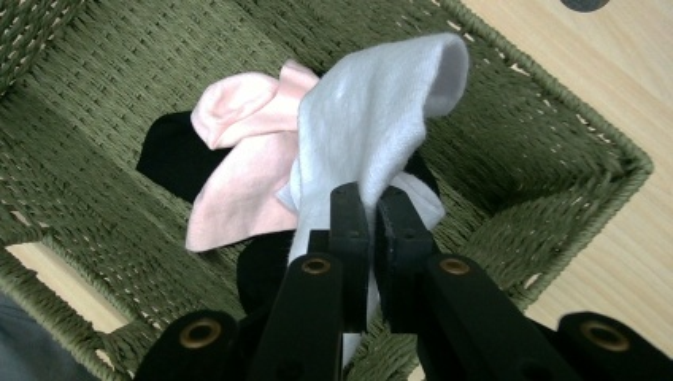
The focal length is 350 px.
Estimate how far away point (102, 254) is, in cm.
25.2
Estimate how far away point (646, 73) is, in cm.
27.9
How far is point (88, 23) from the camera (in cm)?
29.0
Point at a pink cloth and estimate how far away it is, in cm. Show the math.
Position in the image: (243, 115)
Endpoints: (248, 236), (256, 73)
Size in pixels = sqrt((256 - 248)^2 + (236 - 73)^2) = 163 px
Physical size: about 12.8 cm
Distance = focal length * physical size / size in pixels = 350 * 12.8 / 163 = 27.5 cm
